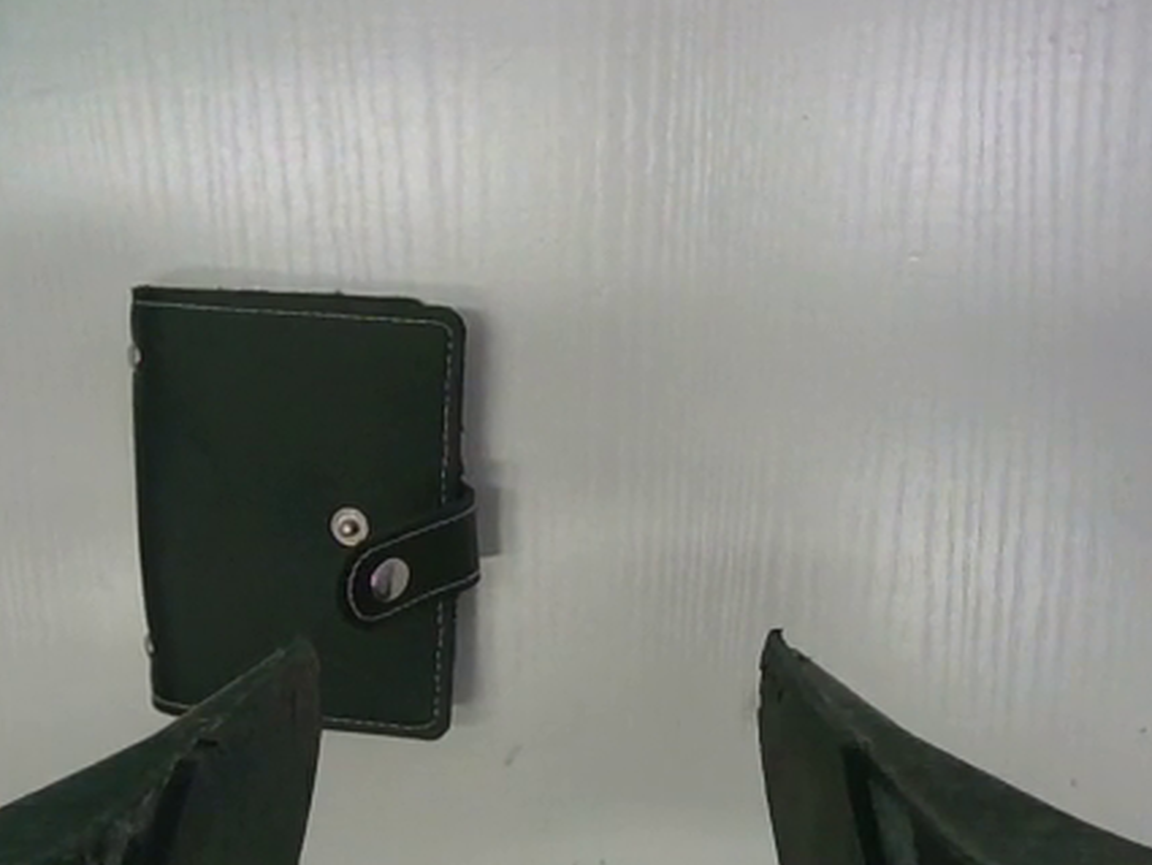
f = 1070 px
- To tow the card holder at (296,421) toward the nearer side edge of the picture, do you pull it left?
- yes
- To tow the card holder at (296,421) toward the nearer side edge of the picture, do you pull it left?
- yes
